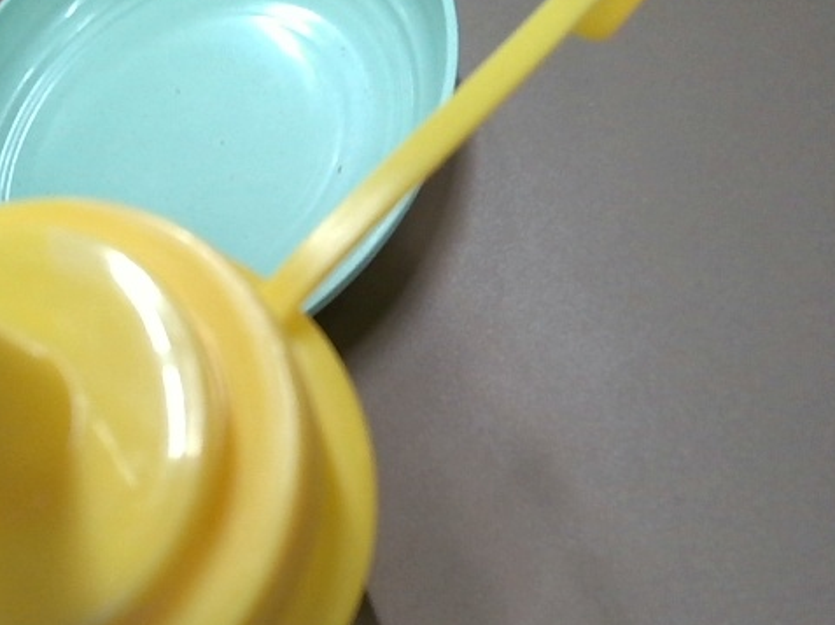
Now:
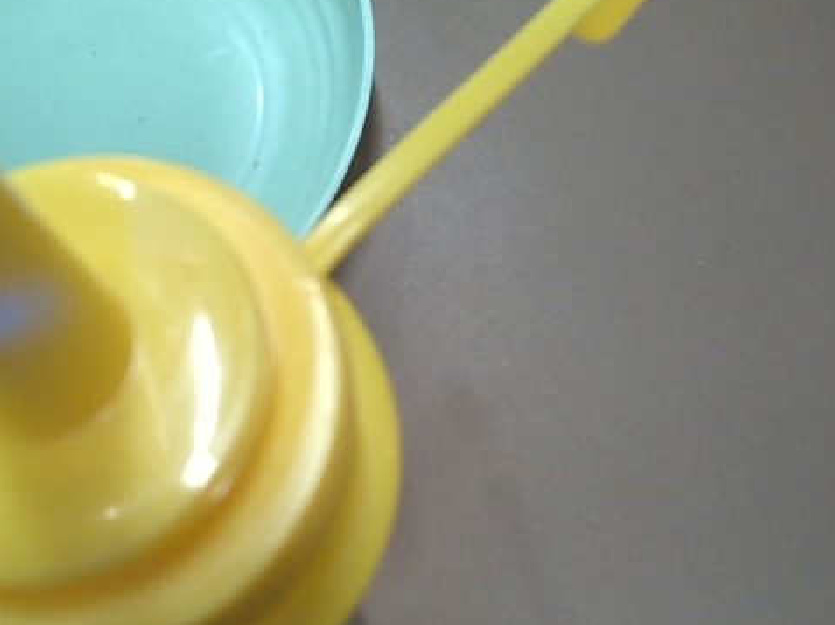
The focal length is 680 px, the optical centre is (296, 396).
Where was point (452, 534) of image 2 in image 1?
[597, 547]
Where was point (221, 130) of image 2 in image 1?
[302, 143]
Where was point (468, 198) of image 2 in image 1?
[573, 176]
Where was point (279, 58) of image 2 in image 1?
[358, 69]
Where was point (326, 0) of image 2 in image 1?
[403, 5]
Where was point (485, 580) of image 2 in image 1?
[646, 601]
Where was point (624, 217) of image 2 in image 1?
[762, 173]
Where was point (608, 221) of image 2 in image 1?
[743, 179]
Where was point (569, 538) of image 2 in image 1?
[750, 544]
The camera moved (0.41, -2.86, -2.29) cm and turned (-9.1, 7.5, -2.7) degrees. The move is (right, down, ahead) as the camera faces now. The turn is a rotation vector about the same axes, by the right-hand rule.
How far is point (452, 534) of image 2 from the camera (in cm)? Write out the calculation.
Match in image 1: (597, 547)
Lens distortion: small
Corrected for the turn = (597, 547) rotated by (9.1, -7.5, 2.7) degrees = (486, 443)
Shift in y = 443 - 534 = -91 px
Pixels from centre = 443 - 396 = 47 px
Depth = (focal length * move down - pixels from centre * move ahead) / shift = (680 * (-2.86) - 47 * (-2.29)) / (-91) = (-1944.8 - (-107.63)) / (-91) = -1837.17 / (-91) = 20.2 cm
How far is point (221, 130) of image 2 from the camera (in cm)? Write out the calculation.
Match in image 1: (302, 143)
Lens distortion: small
Corrected for the turn = (302, 143) rotated by (9.1, -7.5, 2.7) degrees = (225, 7)
Shift in y = 7 - 130 = -123 px
Pixels from centre = 7 - 396 = -389 px
Depth = (focal length * move down - pixels from centre * move ahead) / shift = (680 * (-2.86) - (-389) * (-2.29)) / (-123) = (-1944.8 - 890.81) / (-123) = -2835.61 / (-123) = 23.1 cm
